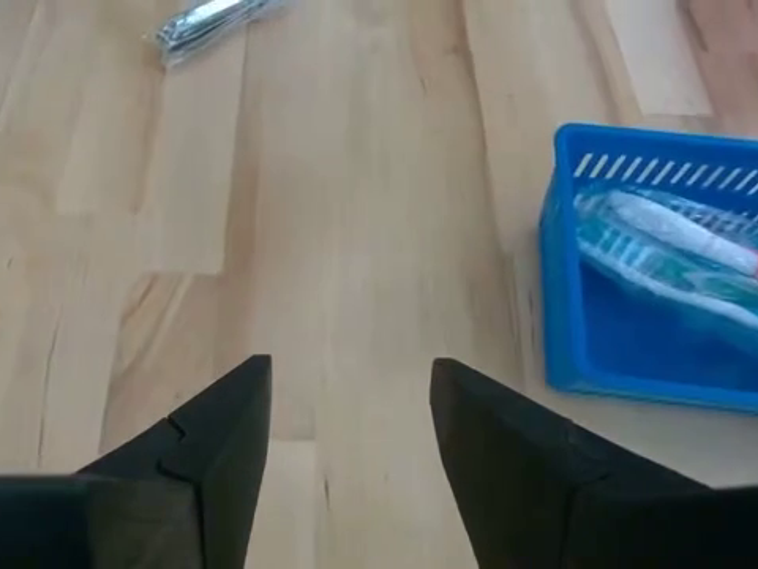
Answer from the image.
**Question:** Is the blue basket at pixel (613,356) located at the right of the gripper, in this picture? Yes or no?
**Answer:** yes

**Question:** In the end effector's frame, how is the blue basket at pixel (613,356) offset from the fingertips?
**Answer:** Move the gripper 0.125 m right, 0.055 m down and 0.110 m forward.

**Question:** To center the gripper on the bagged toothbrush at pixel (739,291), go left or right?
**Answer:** From what I can see, right.

